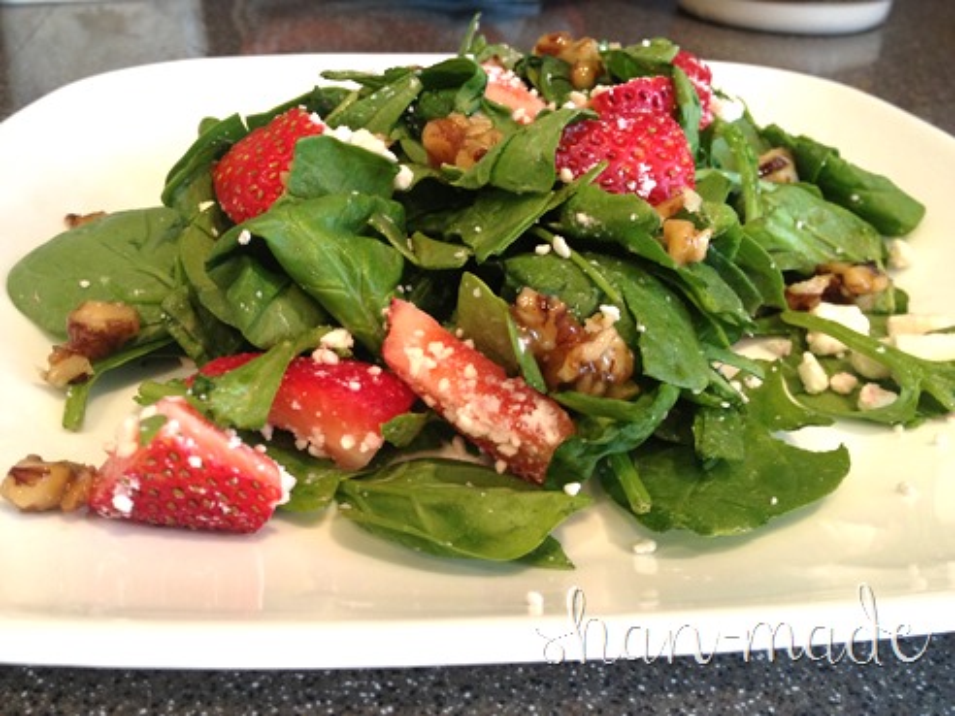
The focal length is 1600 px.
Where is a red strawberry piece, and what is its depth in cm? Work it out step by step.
Pixel: (332, 406)
Endpoints: (200, 371), (404, 412)
Size in pixels = √((404 − 200)² + (412 − 371)²) = 208 px
Real size ≈ 3.4 cm
Distance from the camera = focal length × real size ÷ size in pixels = 1600 × 3.4 ÷ 208 = 26.2 cm
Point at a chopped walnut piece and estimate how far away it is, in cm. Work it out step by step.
Pixel: (575, 346)
Endpoints: (515, 303), (635, 390)
Size in pixels = √((635 − 515)² + (390 − 303)²) = 148 px
Real size ≈ 2.4 cm
Distance from the camera = focal length × real size ÷ size in pixels = 1600 × 2.4 ÷ 148 = 25.9 cm
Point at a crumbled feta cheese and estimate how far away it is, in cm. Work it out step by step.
Pixel: (362, 140)
Endpoints: (327, 129), (396, 158)
Size in pixels = √((396 − 327)² + (158 − 129)²) = 75 px
Real size ≈ 1.3 cm
Distance from the camera = focal length × real size ÷ size in pixels = 1600 × 1.3 ÷ 75 = 27.7 cm
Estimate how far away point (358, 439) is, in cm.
26.1
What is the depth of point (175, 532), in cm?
24.8
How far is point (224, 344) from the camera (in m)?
0.286
